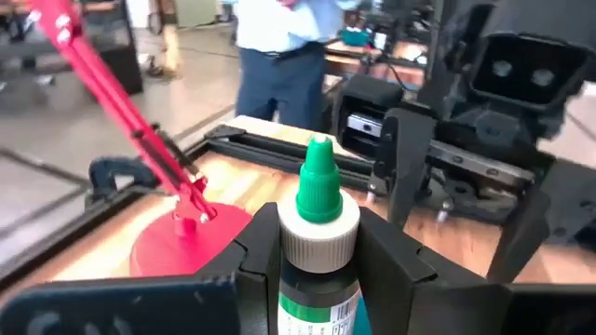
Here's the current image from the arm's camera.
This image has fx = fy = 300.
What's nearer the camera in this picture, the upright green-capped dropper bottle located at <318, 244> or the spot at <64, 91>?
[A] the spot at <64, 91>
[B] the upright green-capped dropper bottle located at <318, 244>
B
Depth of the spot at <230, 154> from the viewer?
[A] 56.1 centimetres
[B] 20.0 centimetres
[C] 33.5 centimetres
A
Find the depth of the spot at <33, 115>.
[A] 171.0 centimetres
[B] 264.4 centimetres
B
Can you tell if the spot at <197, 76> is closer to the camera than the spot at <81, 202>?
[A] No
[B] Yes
A
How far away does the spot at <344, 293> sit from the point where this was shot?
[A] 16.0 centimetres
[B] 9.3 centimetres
B
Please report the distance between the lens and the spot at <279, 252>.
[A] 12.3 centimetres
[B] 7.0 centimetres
B
